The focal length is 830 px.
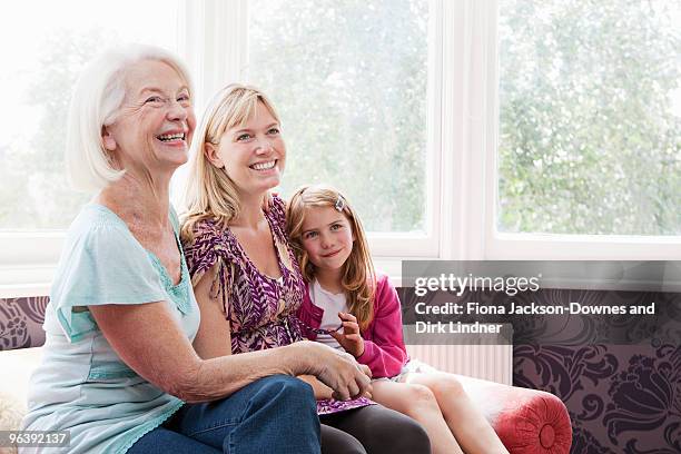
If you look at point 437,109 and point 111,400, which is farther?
point 437,109

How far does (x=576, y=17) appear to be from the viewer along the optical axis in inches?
124

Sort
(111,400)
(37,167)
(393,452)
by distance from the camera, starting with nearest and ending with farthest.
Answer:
(111,400), (393,452), (37,167)

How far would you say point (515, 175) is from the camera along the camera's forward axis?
3.22 metres

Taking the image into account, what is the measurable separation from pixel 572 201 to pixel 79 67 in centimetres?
187

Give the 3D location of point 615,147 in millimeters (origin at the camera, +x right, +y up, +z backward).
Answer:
(1050, 303, -3182)

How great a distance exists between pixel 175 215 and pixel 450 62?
1592 mm

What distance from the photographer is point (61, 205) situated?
2.80 metres

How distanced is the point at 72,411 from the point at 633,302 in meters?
2.25

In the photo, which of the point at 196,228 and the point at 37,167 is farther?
the point at 37,167

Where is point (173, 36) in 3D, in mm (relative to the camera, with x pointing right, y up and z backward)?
(-596, 679, -2973)

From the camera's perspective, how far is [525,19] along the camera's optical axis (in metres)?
3.18

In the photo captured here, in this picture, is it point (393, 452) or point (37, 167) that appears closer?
point (393, 452)

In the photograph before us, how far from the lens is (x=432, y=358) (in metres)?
3.03

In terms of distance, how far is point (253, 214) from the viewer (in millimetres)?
2082

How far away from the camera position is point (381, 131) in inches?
126

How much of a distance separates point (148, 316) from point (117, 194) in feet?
0.88

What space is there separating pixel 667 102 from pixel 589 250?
64cm

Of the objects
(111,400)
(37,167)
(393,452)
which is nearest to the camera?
(111,400)

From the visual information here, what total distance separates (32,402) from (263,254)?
65 centimetres

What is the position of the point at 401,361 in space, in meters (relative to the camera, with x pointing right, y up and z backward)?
(0.17, -0.37, -2.28)

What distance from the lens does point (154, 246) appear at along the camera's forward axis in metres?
1.68

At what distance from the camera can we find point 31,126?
2744 mm
